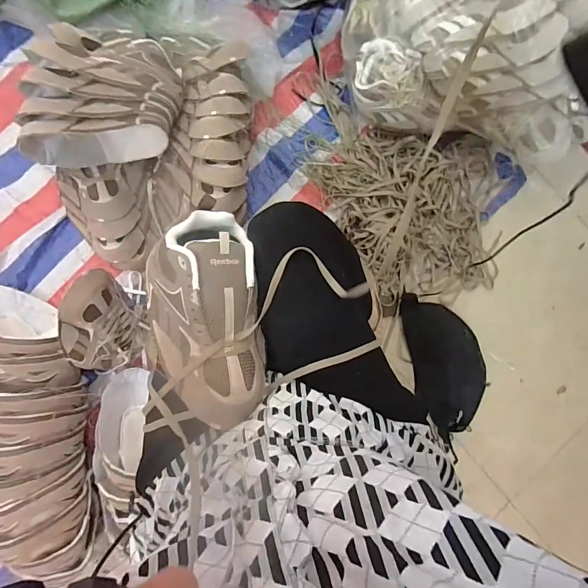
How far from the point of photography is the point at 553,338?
2.799 feet

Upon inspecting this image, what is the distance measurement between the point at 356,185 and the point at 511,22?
0.374 meters

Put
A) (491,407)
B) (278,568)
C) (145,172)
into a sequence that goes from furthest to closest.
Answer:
(491,407) > (145,172) > (278,568)

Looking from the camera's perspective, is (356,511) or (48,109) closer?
(356,511)

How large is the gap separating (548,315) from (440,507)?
82.6 cm

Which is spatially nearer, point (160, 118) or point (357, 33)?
point (160, 118)

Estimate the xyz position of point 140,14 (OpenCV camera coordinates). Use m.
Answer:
(-0.340, -0.620, 0.785)

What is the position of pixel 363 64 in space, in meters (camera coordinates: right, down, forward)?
(0.143, -0.475, 0.733)

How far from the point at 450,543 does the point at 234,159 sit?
2.187ft

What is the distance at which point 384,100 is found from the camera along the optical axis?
75.1 centimetres

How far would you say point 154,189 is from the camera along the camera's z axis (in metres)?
0.747

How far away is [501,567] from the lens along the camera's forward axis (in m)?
0.176

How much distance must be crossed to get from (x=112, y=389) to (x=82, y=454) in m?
0.127

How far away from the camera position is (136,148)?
71.8 cm

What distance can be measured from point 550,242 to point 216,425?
0.826 metres

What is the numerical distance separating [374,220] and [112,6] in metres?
0.730

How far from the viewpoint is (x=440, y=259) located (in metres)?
0.838

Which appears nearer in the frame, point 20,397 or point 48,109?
point 48,109

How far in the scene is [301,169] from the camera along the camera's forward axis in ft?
2.758

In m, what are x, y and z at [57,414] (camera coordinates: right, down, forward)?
(-0.422, 0.216, 0.630)

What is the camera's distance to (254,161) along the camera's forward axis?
835mm

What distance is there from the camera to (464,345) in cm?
80.2

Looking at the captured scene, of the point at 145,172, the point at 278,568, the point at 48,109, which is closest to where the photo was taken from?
the point at 278,568
